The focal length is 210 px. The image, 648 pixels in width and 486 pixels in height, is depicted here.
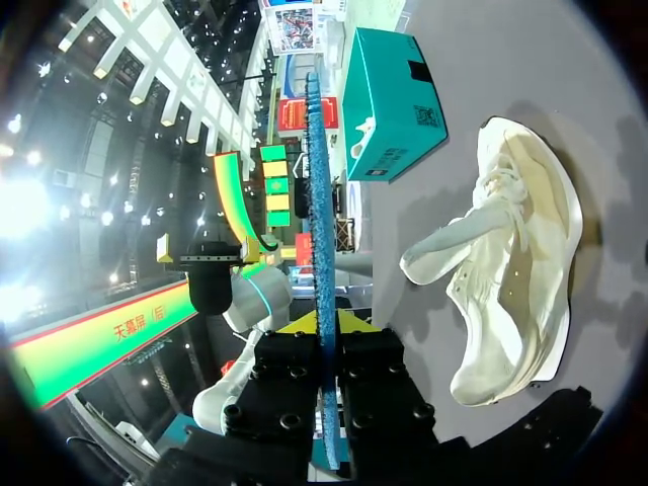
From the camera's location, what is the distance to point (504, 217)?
11.6 cm

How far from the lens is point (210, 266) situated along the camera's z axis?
0.858 feet

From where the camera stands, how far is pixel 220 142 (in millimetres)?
6579

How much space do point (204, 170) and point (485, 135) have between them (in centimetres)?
764.9

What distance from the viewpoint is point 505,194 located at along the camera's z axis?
4.84 inches

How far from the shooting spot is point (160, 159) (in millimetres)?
4142

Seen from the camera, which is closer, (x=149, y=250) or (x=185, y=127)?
(x=149, y=250)

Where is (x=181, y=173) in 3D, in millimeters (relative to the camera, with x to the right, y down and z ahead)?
(-4340, -1747, 5103)

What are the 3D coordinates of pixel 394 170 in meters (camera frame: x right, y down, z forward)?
(0.176, -0.166, 0.539)

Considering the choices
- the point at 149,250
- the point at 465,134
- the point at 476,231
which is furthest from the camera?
the point at 149,250

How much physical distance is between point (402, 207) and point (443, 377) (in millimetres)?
448

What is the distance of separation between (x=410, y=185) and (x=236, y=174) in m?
7.125

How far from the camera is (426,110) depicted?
12.16 inches

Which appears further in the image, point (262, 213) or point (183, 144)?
point (262, 213)

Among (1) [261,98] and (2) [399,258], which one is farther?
(1) [261,98]

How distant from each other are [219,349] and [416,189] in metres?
8.370

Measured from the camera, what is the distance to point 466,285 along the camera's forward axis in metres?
0.167

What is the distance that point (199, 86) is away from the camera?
4738 mm

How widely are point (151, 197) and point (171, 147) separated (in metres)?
1.602

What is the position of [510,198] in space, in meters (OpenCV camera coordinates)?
(0.140, -0.026, 0.119)

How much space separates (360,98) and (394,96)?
37.0 cm

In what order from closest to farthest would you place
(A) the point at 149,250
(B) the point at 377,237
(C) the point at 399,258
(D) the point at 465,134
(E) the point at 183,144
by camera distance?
(D) the point at 465,134, (C) the point at 399,258, (B) the point at 377,237, (A) the point at 149,250, (E) the point at 183,144

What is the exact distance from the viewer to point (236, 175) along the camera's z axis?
21.521 ft
